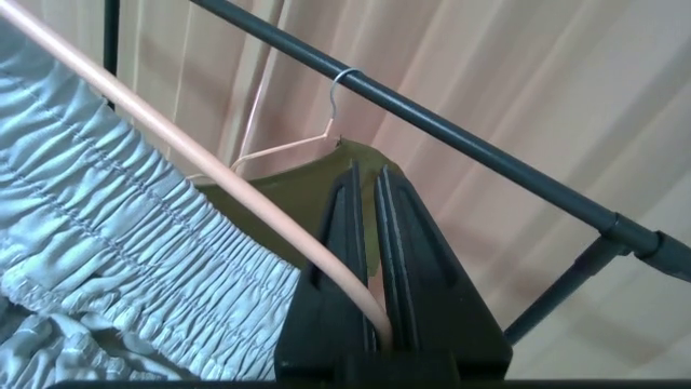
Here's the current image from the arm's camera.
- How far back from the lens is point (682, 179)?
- approximately 18.4 inches
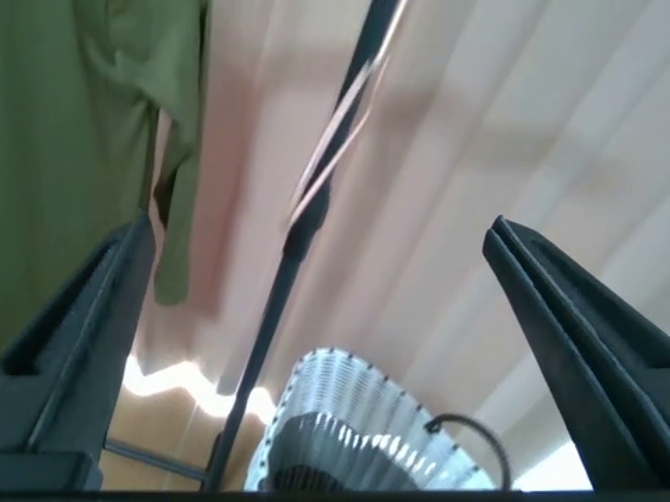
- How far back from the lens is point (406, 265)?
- approximately 32.1 inches
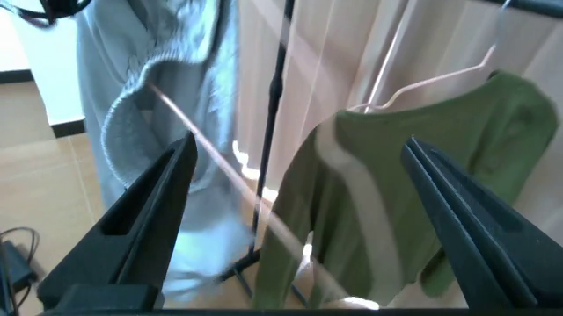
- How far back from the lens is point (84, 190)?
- approximately 56.0 inches
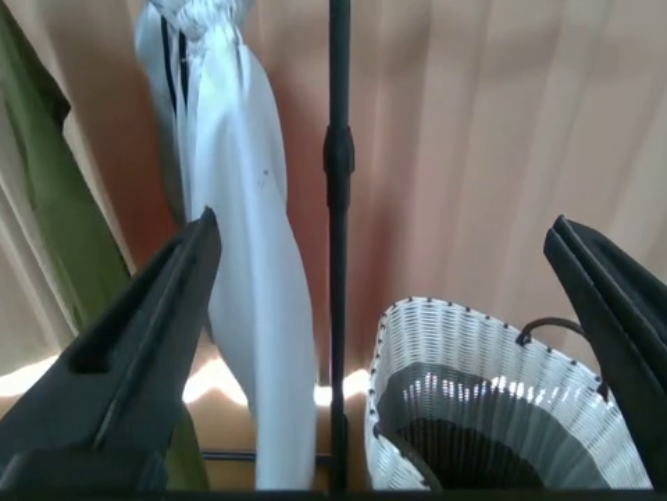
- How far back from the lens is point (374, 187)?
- approximately 31.1 inches
